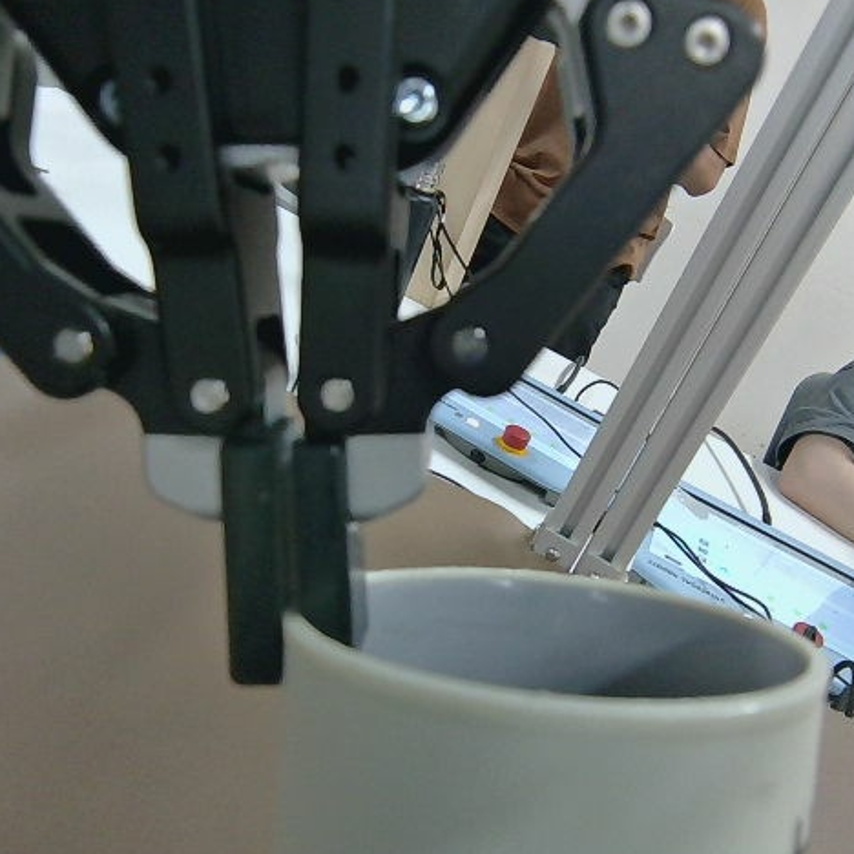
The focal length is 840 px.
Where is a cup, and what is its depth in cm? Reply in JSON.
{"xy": [517, 714], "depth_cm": 9.1}
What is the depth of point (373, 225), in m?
0.113
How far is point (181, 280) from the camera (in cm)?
11.8
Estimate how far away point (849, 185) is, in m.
0.459
